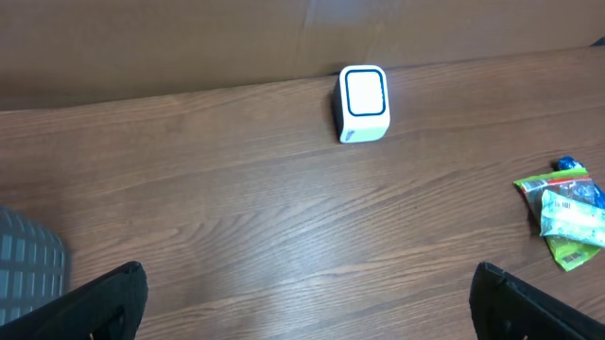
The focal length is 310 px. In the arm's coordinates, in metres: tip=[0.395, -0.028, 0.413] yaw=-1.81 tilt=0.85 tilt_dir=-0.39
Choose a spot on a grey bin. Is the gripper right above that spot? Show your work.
Grey bin: at (34, 255)
Spot straight below the gripper: (259, 291)
Gap right in the picture ≈ -0.269 m
Gap up in the picture ≈ 0.034 m
Picture right, in the arm's axes = (cos(yaw), sin(yaw)) = (cos(-1.81), sin(-1.81)) = (-0.237, -0.972)
Picture up, in the arm's axes = (-sin(yaw), cos(yaw)) = (0.972, -0.237)
Move = gap right × picture right + gap up × picture up = -0.269 × (-0.237, -0.972) + 0.034 × (0.972, -0.237) = (0.097, 0.253) m
Target = tip + move = (0.395, -0.028) + (0.097, 0.253) = (0.492, 0.225) m
Length of the move = √(0.097² + 0.253²) = 0.271 m
Lined up (within 0.02 m)? 0.271 ≥ 0.02, so no
